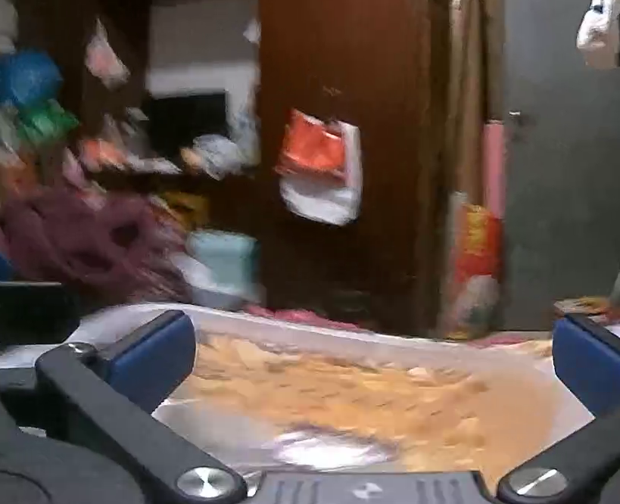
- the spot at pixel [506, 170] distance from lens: 243.8 cm
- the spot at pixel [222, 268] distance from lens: 256.6 cm
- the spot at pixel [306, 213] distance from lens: 244.7 cm
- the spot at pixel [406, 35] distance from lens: 219.0 cm
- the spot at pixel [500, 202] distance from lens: 247.6 cm
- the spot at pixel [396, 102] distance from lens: 226.8 cm
